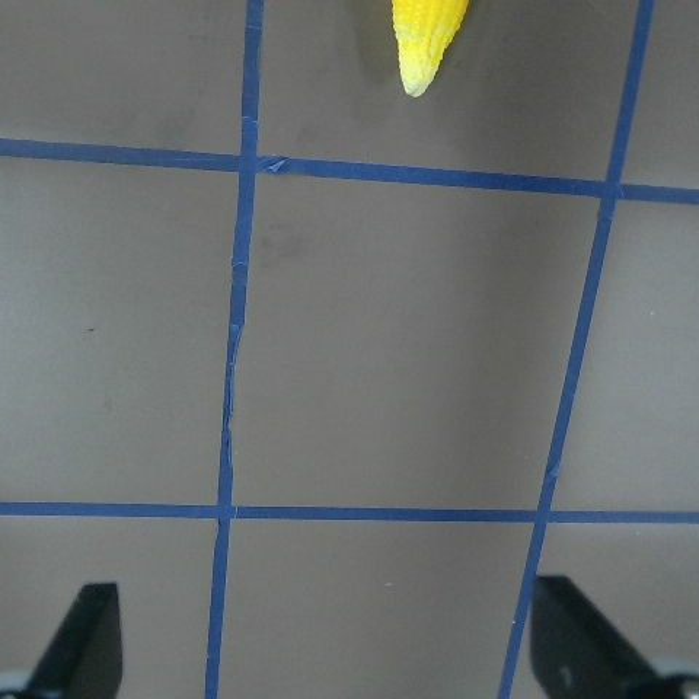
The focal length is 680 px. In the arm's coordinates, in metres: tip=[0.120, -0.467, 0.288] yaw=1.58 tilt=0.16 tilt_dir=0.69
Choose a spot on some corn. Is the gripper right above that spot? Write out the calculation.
Corn: at (428, 25)
Going straight down, the gripper lands at: (247, 341)
Gap right in the picture ≈ 0.101 m
Gap up in the picture ≈ 0.180 m
Picture right, in the arm's axes = (cos(yaw), sin(yaw)) = (cos(1.58), sin(1.58)) = (-0.009, 1.000)
Picture up, in the arm's axes = (-sin(yaw), cos(yaw)) = (-1.000, -0.009)
Move = gap right · picture right + gap up · picture up = 0.101 · (-0.009, 1.000) + 0.180 · (-1.000, -0.009) = (-0.181, 0.099) m
Goal = tip + move = (0.120, -0.467) + (-0.181, 0.099) = (-0.061, -0.368) m
Length of the move = √((-0.181)² + 0.099²) = 0.206 m
Lined up (within 0.02 m)? 0.206 ≥ 0.02, so no
